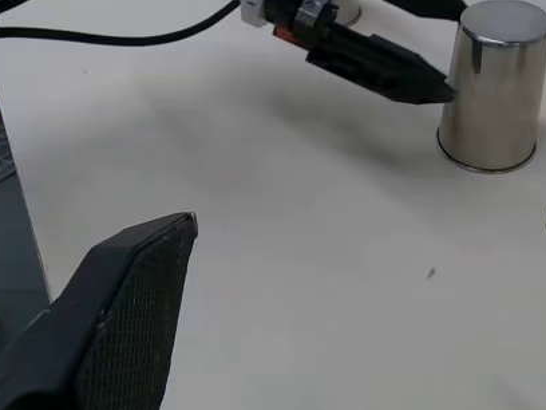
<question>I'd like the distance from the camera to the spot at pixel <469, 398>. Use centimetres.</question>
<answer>Depth: 19.8 cm.</answer>
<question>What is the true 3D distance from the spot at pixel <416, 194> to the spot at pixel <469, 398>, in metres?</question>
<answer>0.118 m or so.</answer>
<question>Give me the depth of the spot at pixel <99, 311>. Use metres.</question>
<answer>Approximately 0.067 m.</answer>
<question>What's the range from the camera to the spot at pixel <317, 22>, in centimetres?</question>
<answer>I'd estimate 25.0 cm.</answer>
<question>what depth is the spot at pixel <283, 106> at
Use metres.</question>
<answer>I'd say 0.352 m.</answer>
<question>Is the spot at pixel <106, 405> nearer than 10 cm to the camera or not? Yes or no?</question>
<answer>Yes.</answer>
